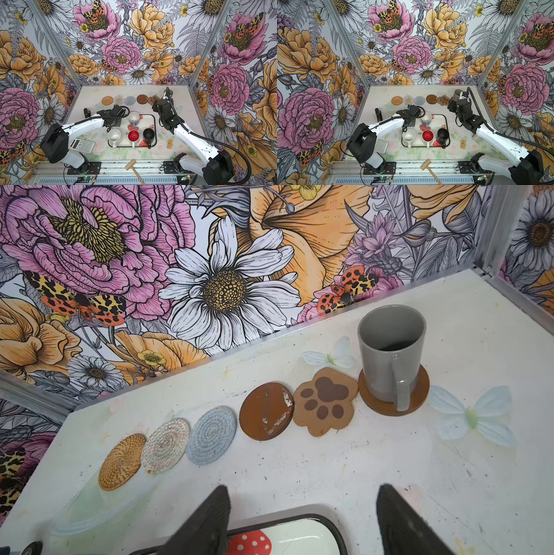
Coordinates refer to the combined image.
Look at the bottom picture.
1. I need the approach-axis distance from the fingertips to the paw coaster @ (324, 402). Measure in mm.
Roughly 257 mm.
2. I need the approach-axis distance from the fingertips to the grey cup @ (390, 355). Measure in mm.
Roughly 175 mm.
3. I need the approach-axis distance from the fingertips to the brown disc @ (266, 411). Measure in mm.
Roughly 271 mm.
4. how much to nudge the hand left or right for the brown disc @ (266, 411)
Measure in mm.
Just about 64 mm to the left.
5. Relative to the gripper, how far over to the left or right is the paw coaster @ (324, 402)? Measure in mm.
Looks like 42 mm to the right.
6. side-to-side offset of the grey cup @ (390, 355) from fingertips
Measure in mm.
About 106 mm to the right, I think.
